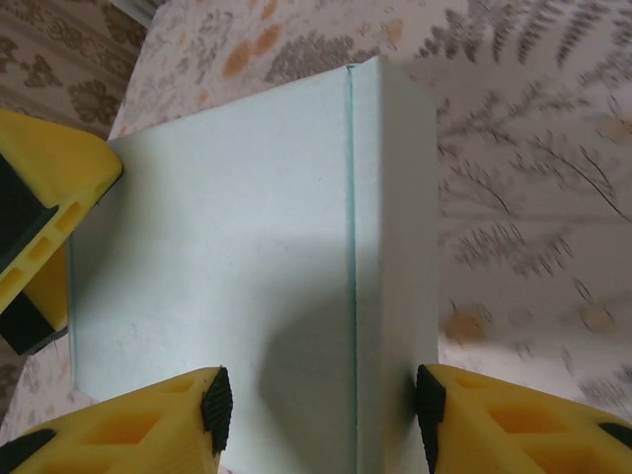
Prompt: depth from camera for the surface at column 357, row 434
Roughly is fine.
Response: 8 cm.

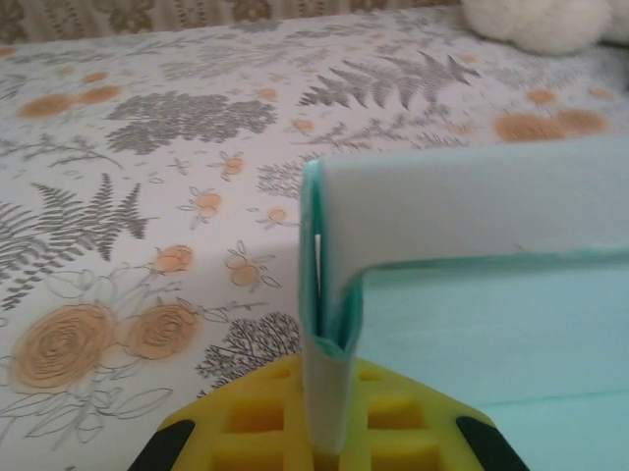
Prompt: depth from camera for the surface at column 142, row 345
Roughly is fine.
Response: 16 cm.

